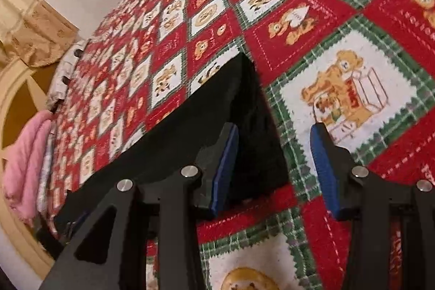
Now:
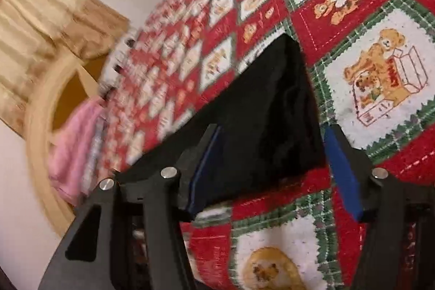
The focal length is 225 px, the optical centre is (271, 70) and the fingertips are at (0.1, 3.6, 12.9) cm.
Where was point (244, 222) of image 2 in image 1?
[212, 244]
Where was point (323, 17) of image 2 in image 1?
[277, 37]
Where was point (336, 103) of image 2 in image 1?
[296, 124]
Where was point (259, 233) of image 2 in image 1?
[230, 255]
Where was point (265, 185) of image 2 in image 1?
[229, 207]
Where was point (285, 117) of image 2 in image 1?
[247, 136]
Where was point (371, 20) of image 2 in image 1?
[328, 41]
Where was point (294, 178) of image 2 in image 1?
[259, 199]
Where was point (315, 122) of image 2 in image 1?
[277, 142]
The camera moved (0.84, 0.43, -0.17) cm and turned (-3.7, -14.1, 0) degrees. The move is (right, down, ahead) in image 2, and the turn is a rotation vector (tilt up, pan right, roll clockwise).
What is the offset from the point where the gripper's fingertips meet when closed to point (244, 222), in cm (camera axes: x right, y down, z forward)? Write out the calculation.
In image 1: (212, 244)
Lens distortion: too large to triangulate
Estimated depth ≈ 12.4 cm
Right of the camera ≈ -1.8 cm
Down from the camera ≈ 10.1 cm
Offset = (right, down, depth) − fingertips = (-1.8, 10.1, 12.4) − (0.1, 3.6, 12.9) = (-1.9, 6.5, -0.5) cm
If I closed now, would that point be between the fingertips? no
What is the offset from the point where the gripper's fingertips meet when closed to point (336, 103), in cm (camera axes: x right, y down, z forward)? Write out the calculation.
In image 1: (296, 124)
Lens distortion: too large to triangulate
Estimated depth ≈ 12.9 cm
Right of the camera ≈ 3.9 cm
Down from the camera ≈ 2.0 cm
Offset = (right, down, depth) − fingertips = (3.9, 2.0, 12.9) − (0.1, 3.6, 12.9) = (3.8, -1.6, 0.0) cm
If I closed now, would that point be between the fingertips? maybe
